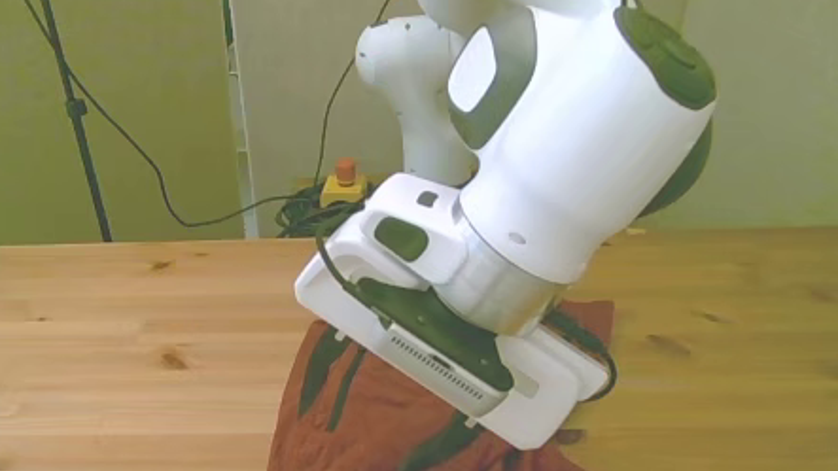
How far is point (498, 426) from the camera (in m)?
0.500
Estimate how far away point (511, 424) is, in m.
0.496
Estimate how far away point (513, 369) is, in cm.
47.9
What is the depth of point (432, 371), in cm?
49.7
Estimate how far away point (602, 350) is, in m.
0.465
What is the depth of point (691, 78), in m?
0.367
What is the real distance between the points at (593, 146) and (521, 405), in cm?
18.6
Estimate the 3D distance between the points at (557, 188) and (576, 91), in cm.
4.8
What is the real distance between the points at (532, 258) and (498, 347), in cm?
8.1
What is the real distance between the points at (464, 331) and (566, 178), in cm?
11.9
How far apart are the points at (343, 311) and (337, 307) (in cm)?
0.5
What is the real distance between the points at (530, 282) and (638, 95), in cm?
11.3
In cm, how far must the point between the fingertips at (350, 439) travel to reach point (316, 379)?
6.5
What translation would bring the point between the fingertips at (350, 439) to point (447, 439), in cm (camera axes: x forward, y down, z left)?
-4.5, -0.9, -6.7
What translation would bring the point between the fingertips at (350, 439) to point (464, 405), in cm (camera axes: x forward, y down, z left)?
-7.2, -3.7, -7.4
